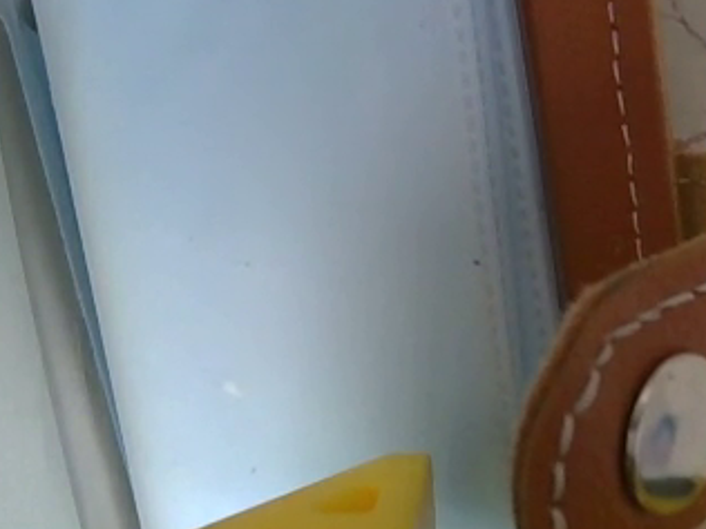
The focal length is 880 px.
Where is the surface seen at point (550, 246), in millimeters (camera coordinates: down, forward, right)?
(-2, 84, 19)

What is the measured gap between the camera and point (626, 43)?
0.079m

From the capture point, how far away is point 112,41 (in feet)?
0.336

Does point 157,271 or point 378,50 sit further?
point 157,271

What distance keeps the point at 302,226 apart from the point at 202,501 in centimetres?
4.1

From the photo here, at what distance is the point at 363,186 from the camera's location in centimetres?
9.2

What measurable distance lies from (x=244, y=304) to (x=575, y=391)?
0.057m

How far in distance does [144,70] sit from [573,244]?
5.2 centimetres

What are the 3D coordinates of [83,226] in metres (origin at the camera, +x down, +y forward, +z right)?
(-0.005, 0.116, -0.034)

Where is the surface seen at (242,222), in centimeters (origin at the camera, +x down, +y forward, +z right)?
(-0.5, 10.1, -1.2)

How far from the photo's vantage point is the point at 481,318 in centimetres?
8.9

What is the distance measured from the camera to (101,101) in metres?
0.106

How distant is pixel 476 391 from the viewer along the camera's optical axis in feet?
0.301

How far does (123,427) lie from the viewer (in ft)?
0.401

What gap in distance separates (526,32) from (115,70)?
0.049m

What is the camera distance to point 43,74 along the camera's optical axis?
0.113m

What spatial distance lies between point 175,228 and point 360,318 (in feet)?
0.083

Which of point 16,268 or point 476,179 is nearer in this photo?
point 476,179

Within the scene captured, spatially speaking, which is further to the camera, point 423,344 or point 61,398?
point 61,398

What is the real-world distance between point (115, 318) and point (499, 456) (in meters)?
0.052

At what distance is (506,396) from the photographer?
0.295 ft
